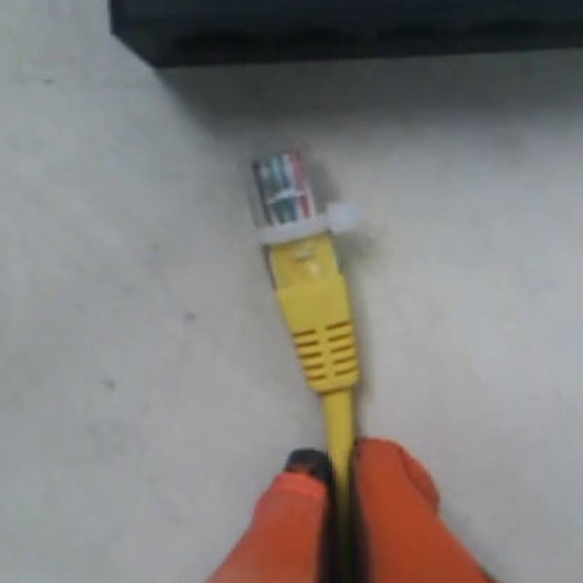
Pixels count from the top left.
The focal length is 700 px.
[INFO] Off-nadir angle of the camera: 7 deg
